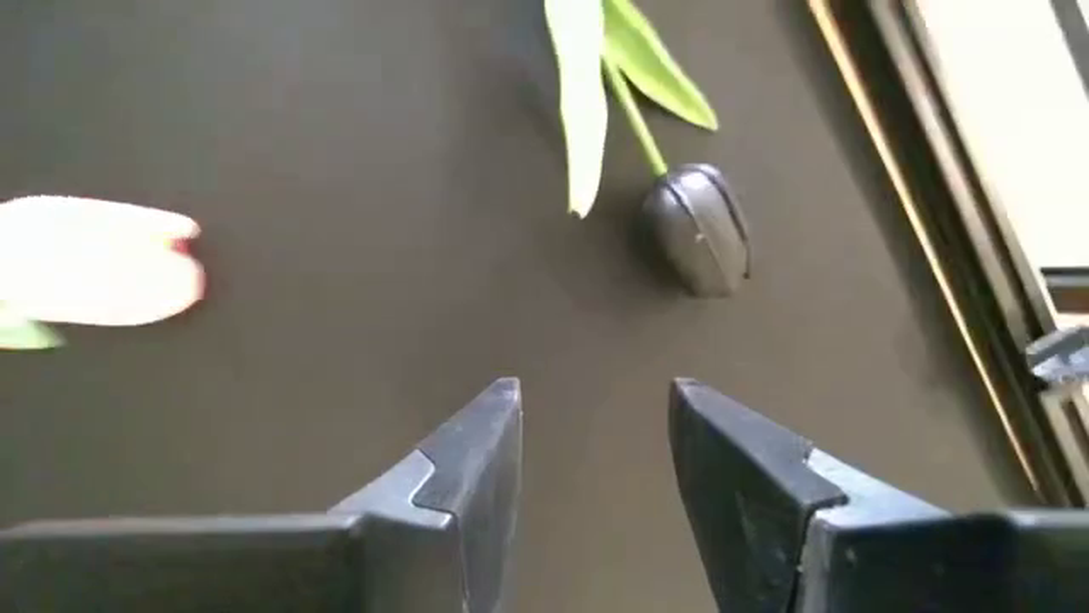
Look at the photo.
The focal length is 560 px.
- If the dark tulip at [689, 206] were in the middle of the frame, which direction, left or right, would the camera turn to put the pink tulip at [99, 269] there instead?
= left
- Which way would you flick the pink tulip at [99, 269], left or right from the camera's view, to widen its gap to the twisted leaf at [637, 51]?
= left
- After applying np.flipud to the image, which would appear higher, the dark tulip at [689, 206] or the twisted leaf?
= the dark tulip
